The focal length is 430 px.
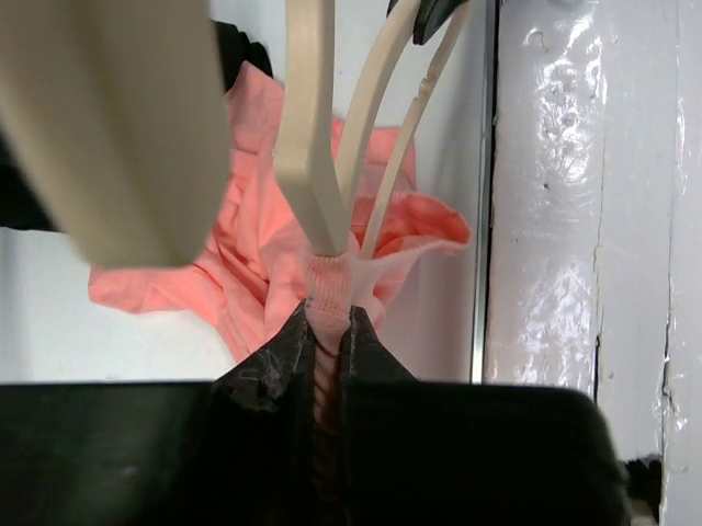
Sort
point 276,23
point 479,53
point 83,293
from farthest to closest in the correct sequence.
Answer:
point 83,293 > point 276,23 > point 479,53

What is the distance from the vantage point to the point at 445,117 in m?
0.401

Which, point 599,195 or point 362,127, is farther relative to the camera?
point 599,195

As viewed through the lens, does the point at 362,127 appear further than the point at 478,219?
No

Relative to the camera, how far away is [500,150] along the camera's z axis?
0.387m

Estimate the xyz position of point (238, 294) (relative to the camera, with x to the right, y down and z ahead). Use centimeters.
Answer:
(-10.3, 2.5, 39.6)

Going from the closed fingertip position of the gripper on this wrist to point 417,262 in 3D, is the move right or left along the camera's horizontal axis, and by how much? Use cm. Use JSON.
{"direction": "right", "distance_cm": 6.8}

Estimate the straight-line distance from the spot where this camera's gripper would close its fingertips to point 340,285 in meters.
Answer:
0.034

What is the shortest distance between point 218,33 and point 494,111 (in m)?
0.266

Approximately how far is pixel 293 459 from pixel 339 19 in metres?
0.450

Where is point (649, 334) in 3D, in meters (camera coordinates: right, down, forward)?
(0.256, 0.058, 0.365)

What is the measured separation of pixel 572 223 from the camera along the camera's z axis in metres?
0.374

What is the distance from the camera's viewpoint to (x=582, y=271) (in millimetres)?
372

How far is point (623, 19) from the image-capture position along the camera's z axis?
0.370 m

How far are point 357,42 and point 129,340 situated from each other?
1.280 ft

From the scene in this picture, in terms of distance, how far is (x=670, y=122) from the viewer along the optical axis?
36.4 cm

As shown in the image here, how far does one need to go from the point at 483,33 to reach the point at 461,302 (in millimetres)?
251

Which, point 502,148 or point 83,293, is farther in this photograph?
point 83,293

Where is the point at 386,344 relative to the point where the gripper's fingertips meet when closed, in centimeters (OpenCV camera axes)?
(4.0, 5.7, 26.0)

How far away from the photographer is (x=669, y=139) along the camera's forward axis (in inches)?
14.34

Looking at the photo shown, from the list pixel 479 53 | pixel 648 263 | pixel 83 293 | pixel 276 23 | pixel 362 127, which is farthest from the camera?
pixel 83 293

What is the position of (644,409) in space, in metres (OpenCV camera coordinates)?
(0.251, 0.122, 0.364)

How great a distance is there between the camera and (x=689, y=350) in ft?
1.183

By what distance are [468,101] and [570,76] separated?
8.8 cm

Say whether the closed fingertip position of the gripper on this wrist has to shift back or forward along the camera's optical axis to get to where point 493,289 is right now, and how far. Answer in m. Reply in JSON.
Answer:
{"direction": "forward", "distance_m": 0.238}

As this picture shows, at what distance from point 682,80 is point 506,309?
0.805 ft

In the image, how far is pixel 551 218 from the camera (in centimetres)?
37.7
